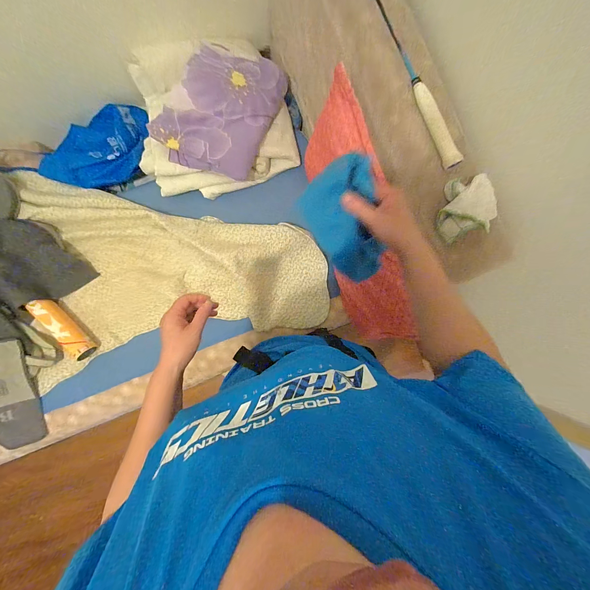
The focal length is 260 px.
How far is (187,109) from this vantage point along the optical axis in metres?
0.758

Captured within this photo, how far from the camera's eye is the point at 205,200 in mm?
920

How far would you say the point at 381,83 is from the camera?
0.569 meters

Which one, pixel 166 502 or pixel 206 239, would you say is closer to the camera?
pixel 166 502

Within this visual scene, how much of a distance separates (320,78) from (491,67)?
441 millimetres

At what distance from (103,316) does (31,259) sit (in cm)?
33.0

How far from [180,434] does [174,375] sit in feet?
0.427

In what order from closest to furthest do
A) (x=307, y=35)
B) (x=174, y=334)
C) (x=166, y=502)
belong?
1. (x=166, y=502)
2. (x=174, y=334)
3. (x=307, y=35)

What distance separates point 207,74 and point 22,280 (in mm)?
927

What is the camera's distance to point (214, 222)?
0.908 meters

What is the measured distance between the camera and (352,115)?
0.604m

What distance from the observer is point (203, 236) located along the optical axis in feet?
2.855

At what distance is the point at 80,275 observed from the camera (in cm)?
95.4

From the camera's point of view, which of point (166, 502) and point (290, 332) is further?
point (290, 332)

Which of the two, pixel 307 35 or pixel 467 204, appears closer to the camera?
pixel 467 204

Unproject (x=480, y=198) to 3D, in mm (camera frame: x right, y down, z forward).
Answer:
(355, -183, 503)

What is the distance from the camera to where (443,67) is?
0.566 metres

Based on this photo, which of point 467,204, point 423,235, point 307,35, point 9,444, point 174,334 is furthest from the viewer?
point 9,444

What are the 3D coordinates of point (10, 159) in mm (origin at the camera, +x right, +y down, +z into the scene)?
(-1049, -501, 972)

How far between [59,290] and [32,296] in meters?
0.081

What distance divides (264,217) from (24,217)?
82.5 cm

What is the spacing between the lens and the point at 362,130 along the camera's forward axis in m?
0.605

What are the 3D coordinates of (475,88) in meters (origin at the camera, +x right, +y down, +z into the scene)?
(0.359, -0.411, 0.524)
